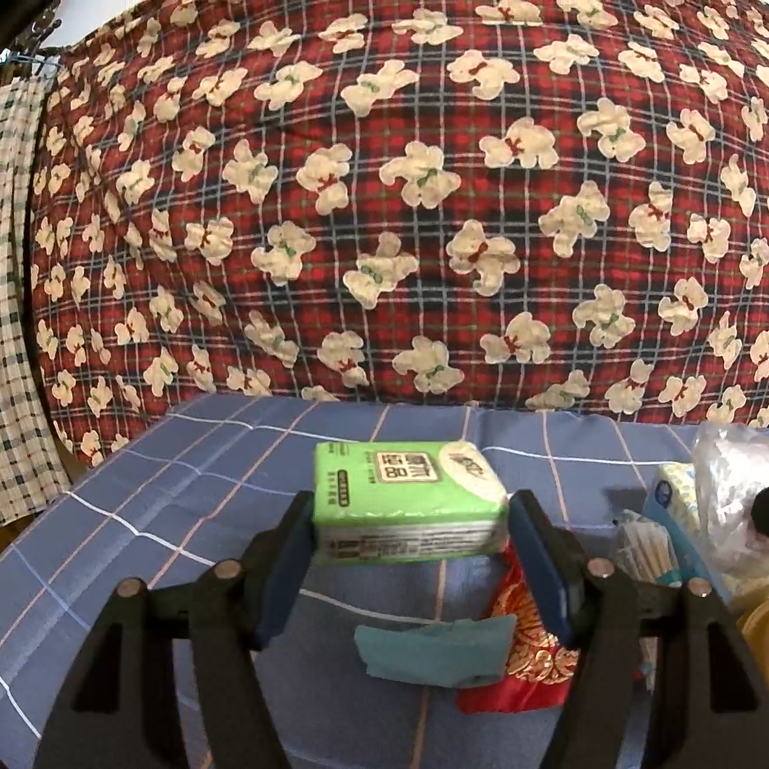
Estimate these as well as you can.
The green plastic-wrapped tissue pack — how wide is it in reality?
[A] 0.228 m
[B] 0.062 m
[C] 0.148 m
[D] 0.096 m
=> [B]
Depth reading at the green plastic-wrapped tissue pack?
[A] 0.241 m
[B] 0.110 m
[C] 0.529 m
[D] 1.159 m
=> [B]
